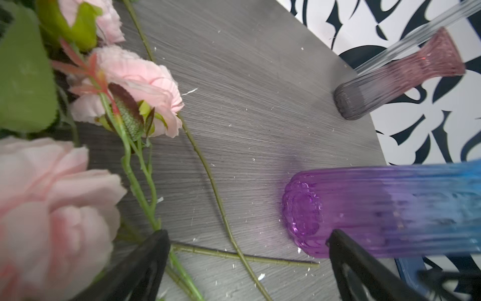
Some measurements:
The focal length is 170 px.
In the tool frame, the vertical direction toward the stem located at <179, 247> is down.
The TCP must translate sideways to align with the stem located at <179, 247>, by 0.058 meters to the left.
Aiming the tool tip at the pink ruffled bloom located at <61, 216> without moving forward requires 0.073 meters to the left and 0.034 meters up.
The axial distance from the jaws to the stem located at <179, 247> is 0.034 meters.
